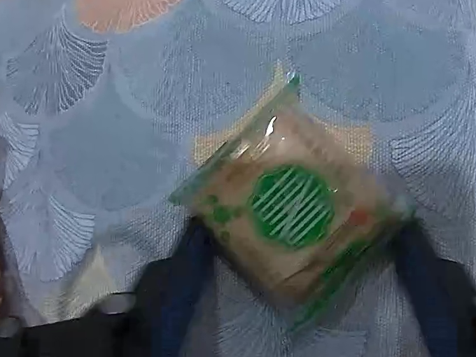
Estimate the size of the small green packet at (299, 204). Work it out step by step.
Real span ~ 5.3 cm
Edges: (233, 137), (360, 266)
Span in pixels = sqrt((360 - 233)**2 + (266 - 137)**2) = 181 px
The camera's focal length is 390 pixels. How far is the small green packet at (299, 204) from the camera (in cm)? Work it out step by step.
Depth = focal length * real span / span in pixels = 390 * 5.3 / 181 = 11.4 cm
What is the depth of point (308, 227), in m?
0.103
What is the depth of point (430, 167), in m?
0.118
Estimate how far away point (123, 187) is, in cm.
12.2
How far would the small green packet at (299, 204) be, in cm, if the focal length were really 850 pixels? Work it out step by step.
Depth = focal length * real span / span in pixels = 850 * 5.3 / 181 = 24.9 cm
